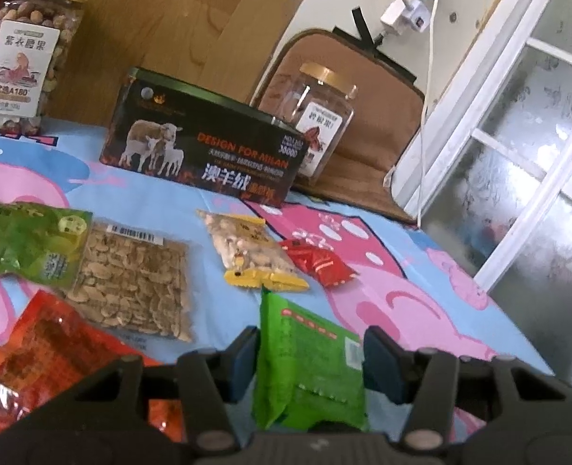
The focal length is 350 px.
which of the point at (525, 287) and the orange-red pack at (40, 358) does the camera see from farther away
point at (525, 287)
Can you tell me whether the yellow nut pack at (254, 254) or the bright green snack pack at (311, 368) is closer to the camera?
bright green snack pack
Which is nearer to us in this shot, the small red packet at (320, 263) or the point at (308, 59)?
small red packet at (320, 263)
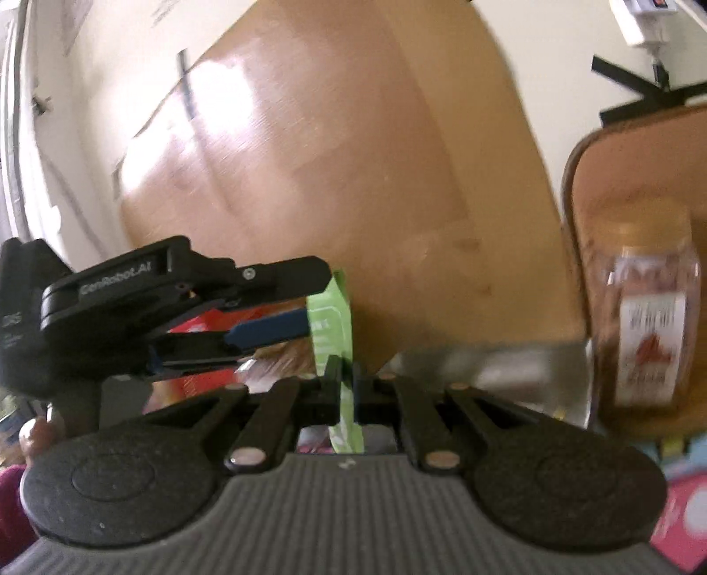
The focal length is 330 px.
which of the point at (534, 40) and the point at (374, 330) does the camera see from farther away
point at (374, 330)
Can you tell me whether the point at (560, 358) or the point at (216, 476) is closer to the camera?
point at (216, 476)
Which is nearer to us in this shot, the point at (397, 483) or the point at (505, 318)?
point at (397, 483)
